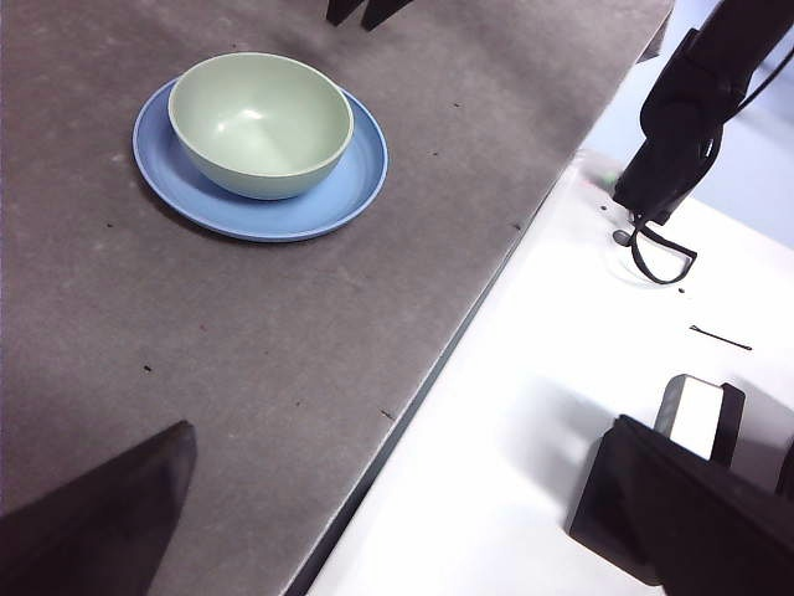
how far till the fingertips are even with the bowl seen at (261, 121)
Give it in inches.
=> 15.9
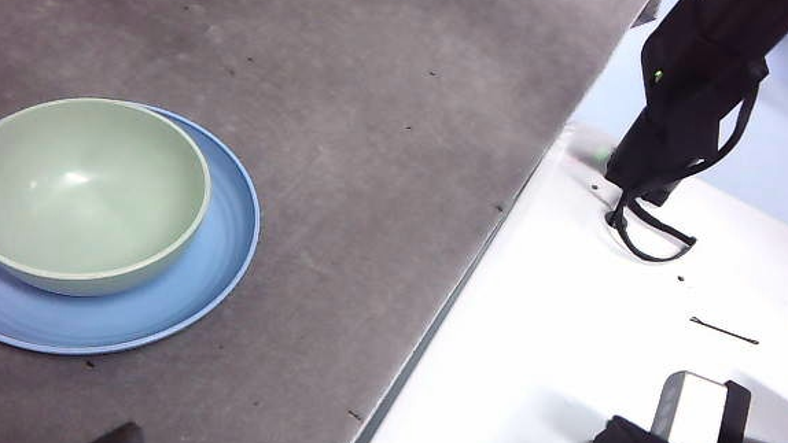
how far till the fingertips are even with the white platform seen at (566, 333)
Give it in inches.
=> 12.1
